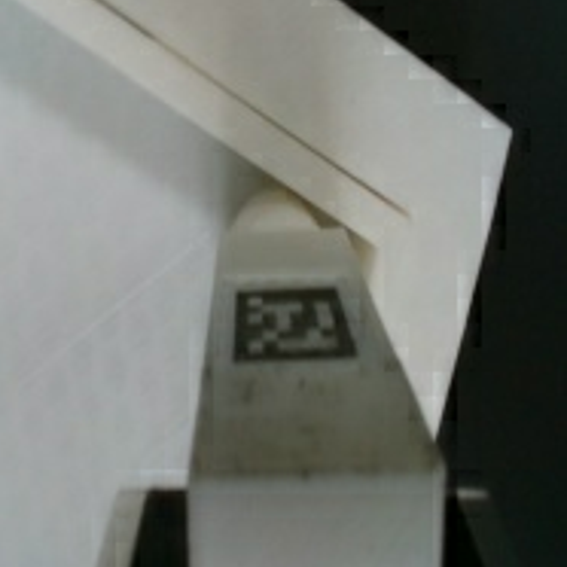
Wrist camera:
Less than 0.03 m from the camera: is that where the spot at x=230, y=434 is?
no
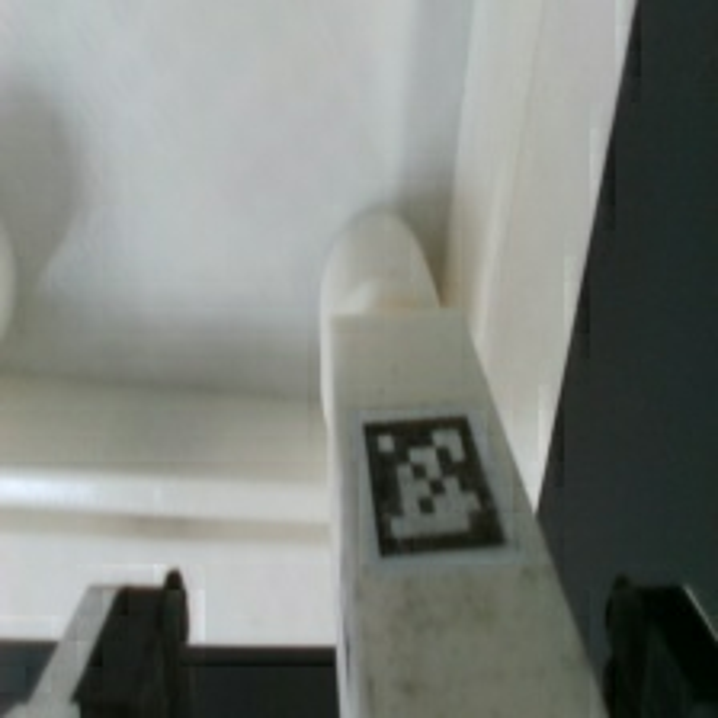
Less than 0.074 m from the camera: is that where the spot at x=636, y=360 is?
no
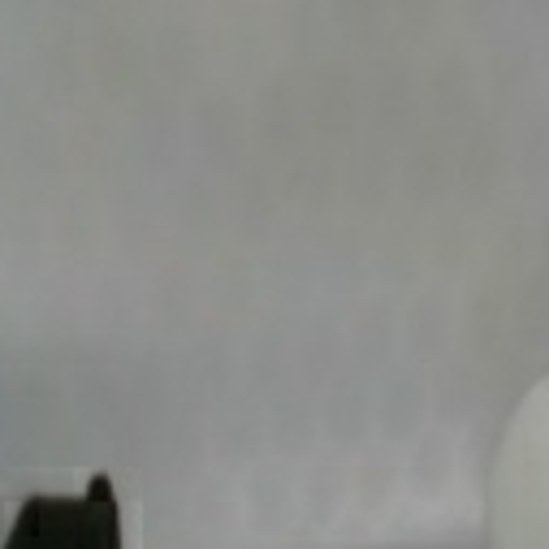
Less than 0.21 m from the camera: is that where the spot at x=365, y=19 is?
yes
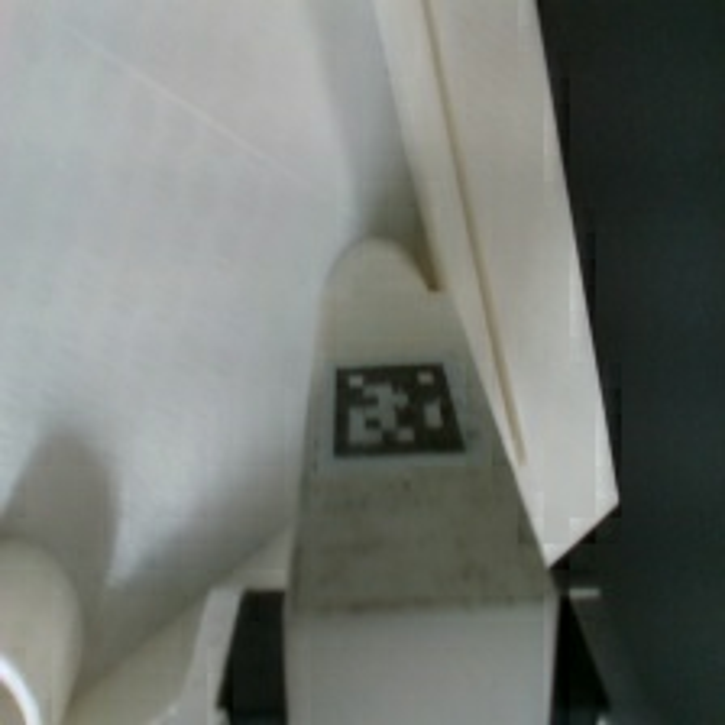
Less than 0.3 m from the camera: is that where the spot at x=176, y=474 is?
yes
